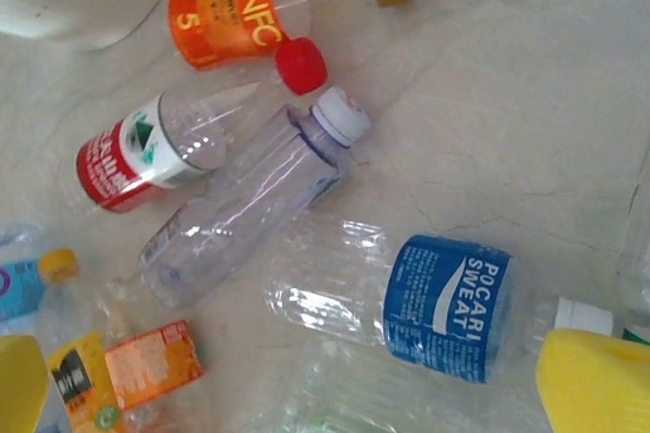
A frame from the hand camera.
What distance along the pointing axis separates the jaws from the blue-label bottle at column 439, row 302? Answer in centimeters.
10
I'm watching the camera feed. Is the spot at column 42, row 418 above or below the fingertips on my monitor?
below
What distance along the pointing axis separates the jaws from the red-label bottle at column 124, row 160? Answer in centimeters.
23
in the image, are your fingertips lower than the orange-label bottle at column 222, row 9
yes
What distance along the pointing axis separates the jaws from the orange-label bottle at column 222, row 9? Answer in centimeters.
24
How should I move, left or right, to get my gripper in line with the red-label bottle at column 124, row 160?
left
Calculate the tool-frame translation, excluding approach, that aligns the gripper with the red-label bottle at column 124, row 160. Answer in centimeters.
left by 11, then down by 7
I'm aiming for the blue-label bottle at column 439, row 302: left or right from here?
right
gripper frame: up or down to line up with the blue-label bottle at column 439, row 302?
down
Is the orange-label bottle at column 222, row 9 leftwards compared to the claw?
yes
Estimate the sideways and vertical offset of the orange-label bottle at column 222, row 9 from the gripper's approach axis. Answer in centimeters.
left by 4, then up by 3
